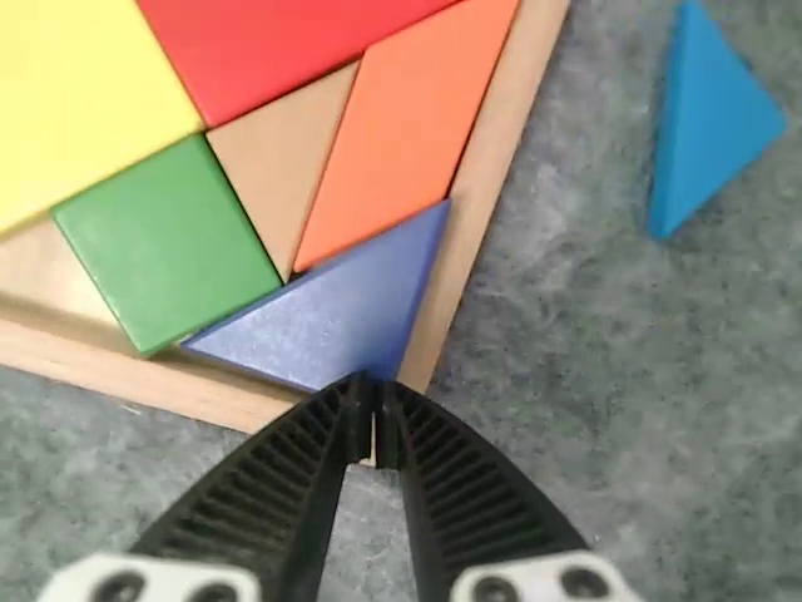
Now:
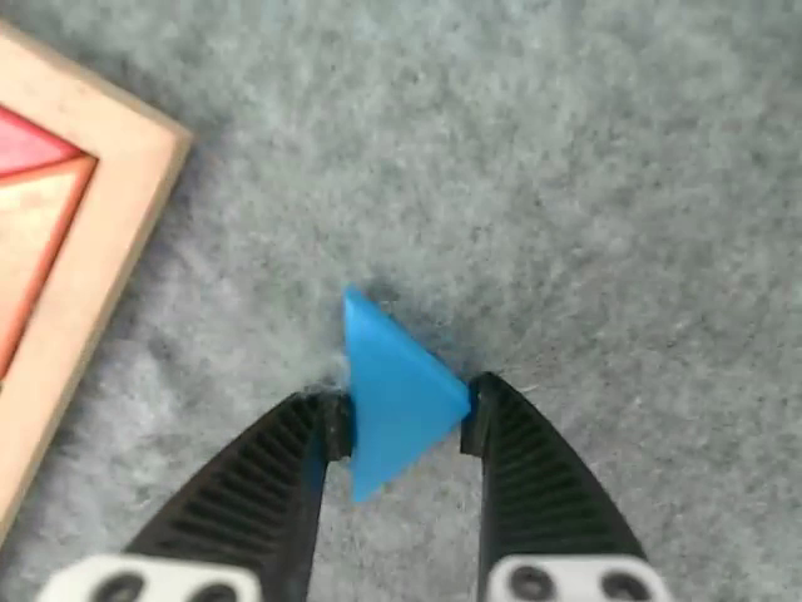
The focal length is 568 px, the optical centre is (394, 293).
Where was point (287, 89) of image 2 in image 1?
out of view
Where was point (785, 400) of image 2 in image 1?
out of view
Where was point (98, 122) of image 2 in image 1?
out of view
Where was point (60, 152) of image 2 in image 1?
out of view
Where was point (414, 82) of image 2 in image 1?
out of view
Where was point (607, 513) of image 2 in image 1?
on the gripper
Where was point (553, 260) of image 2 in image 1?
out of view
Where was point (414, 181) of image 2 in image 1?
out of view
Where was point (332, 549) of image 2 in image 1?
[723, 350]
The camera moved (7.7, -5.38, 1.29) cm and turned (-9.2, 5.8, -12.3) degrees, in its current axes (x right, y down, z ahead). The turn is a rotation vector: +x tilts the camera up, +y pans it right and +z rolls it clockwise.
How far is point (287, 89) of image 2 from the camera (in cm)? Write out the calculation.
Same point in image 1: out of view, so can't triangulate
Depth ≈ 9.8 cm
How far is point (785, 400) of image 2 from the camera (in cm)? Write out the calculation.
Same point in image 1: out of view, so can't triangulate
Depth ≈ 12.6 cm
